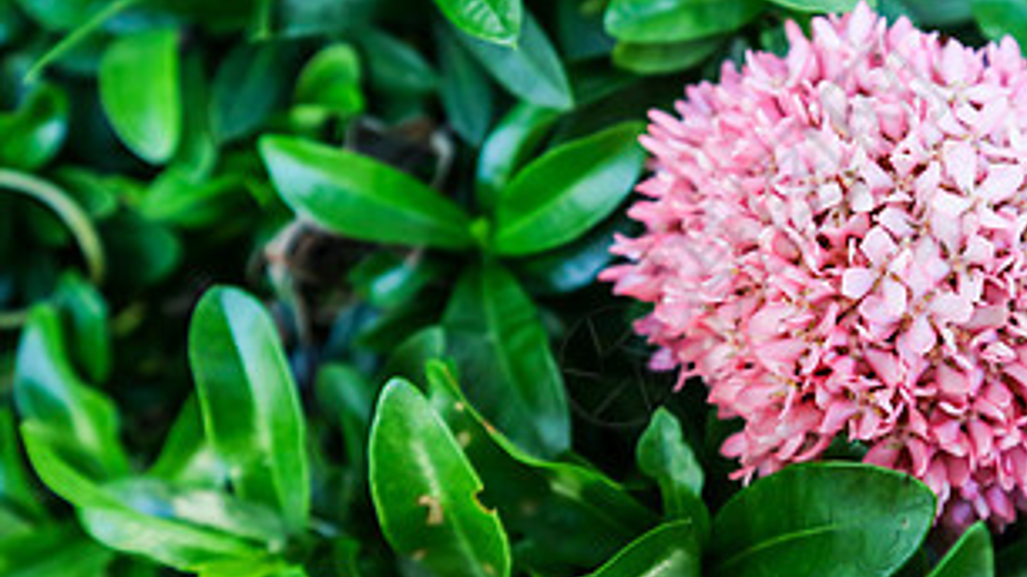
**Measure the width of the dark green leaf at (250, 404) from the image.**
1.6 centimetres

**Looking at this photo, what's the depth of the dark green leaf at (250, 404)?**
32.0 centimetres

